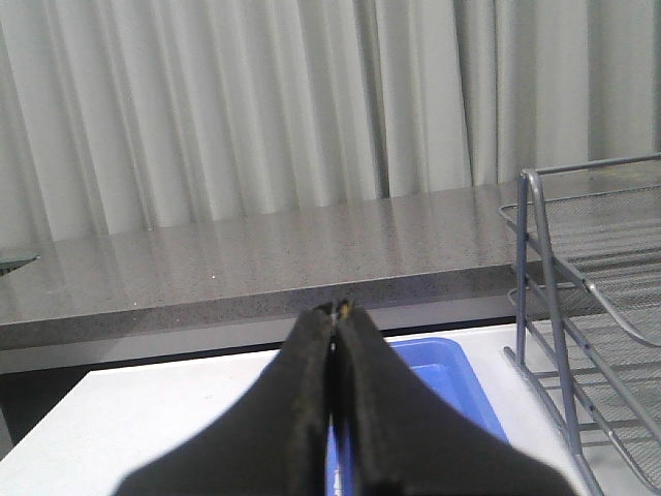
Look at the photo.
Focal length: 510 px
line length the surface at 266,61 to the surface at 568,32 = 720 millimeters
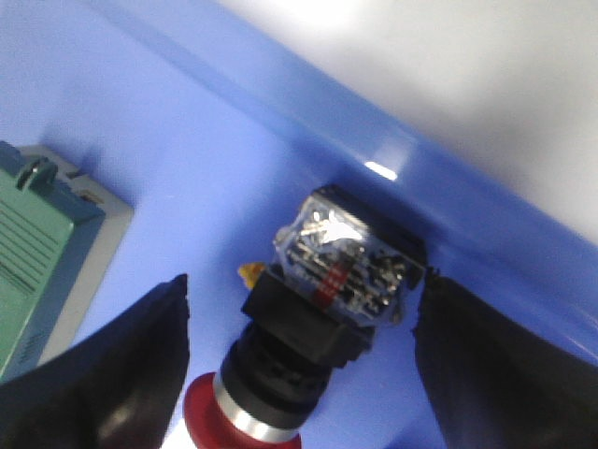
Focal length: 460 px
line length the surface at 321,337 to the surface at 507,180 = 69 millimeters
